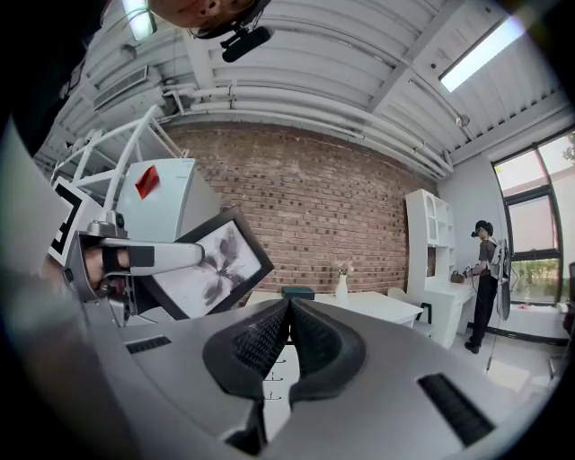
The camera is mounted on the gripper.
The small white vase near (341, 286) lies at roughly 1069 mm from the camera.
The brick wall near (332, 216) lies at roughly 1358 mm from the camera.
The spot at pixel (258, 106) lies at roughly 1162 mm from the camera.
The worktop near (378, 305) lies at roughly 883 mm from the camera.
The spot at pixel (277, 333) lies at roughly 89 mm from the camera.
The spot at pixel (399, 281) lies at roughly 1390 mm from the camera.
